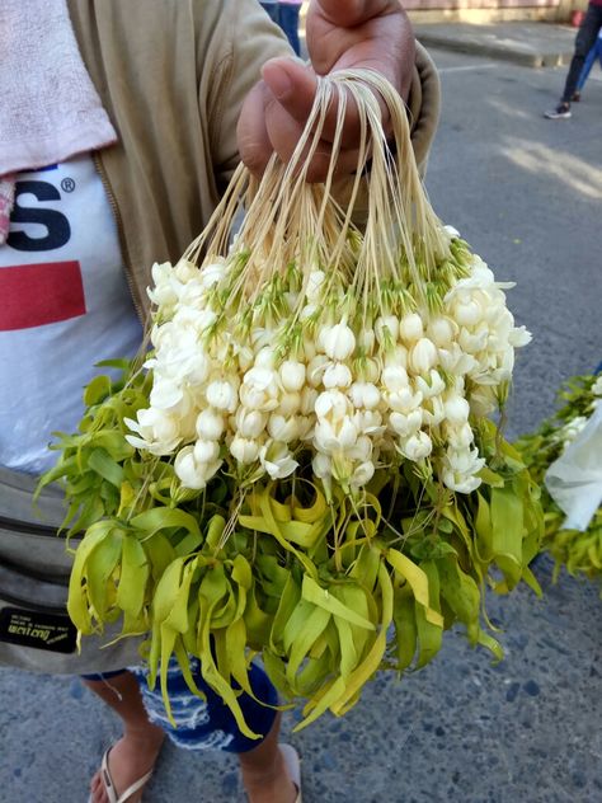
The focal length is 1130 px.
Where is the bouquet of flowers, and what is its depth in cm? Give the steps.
Pixel: (309, 437)
Endpoints: (243, 727), (400, 102)
Span in the image = √((400 − 243)² + (727 − 102)²) = 644 px
Physical span ≈ 40.5 cm
Distance from the camera = focal length × physical span / span in the image = 1130 × 40.5 / 644 = 71.1 cm
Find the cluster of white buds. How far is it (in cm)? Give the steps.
Pixel: (321, 379)
Endpoints: (154, 383), (508, 375)
Span in the image = √((508 − 154)² + (383 − 375)²) = 354 px
Physical span ≈ 21.7 cm
Distance from the camera = focal length × physical span / span in the image = 1130 × 21.7 / 354 = 69.3 cm
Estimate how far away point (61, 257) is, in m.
0.81
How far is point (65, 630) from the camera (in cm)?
86.5
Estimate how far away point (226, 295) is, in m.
0.69
